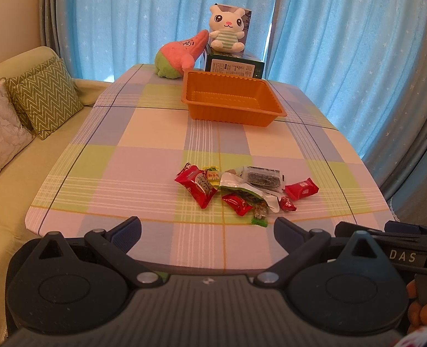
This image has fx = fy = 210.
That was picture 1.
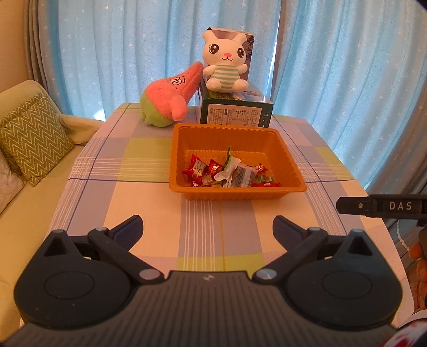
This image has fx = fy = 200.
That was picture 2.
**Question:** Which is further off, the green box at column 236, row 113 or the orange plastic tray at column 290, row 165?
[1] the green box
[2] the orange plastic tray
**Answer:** 1

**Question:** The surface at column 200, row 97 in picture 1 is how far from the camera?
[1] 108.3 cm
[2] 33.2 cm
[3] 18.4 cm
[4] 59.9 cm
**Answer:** 4

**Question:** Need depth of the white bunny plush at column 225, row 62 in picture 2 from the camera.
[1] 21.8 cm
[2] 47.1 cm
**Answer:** 2

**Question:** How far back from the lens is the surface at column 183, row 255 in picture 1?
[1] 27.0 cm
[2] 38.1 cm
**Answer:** 1

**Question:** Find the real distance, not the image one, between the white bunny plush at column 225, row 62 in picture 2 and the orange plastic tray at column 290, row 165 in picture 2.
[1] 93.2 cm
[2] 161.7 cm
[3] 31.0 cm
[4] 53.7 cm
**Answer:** 3

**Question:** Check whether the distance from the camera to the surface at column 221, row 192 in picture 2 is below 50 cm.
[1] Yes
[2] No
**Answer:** 1

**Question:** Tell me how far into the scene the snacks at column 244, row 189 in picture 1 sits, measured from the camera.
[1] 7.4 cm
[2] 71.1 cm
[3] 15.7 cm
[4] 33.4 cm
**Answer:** 4

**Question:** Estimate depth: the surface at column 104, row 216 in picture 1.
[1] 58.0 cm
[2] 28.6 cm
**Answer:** 2

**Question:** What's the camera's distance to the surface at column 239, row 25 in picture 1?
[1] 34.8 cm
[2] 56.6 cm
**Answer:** 2

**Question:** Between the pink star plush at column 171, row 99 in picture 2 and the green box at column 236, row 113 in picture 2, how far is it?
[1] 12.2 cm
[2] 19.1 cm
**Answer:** 2

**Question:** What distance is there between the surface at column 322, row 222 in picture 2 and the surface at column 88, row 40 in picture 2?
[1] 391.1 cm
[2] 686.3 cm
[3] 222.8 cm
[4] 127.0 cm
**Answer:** 4

